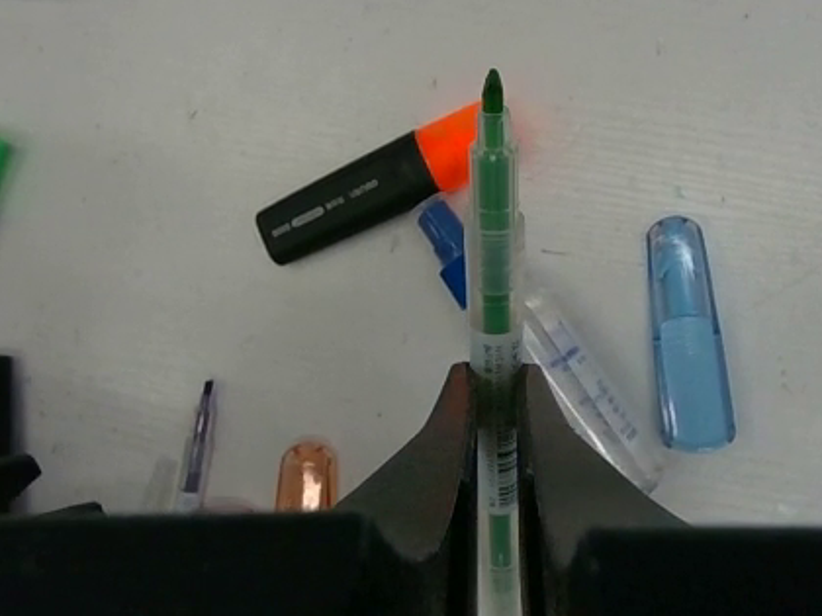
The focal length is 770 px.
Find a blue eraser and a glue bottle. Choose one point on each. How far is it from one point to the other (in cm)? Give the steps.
Blue eraser: at (689, 331), depth ≈ 27.6 cm
Glue bottle: at (576, 364), depth ≈ 28.6 cm
Offset in the image plane ≈ 4.2 cm
Depth offset = 28.6 - 27.6 = 1.0 cm
Total distance = sqrt(offset in the image plane^2 + depth offset^2) = sqrt(4.2^2 + 1.0^2) = 4.3 cm
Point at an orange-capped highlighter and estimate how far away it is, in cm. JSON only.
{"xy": [386, 194], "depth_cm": 29.0}
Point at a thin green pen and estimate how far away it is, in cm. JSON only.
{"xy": [494, 223], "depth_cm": 12.6}
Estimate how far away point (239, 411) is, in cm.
31.2
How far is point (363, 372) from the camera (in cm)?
30.5
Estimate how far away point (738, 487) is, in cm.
28.6
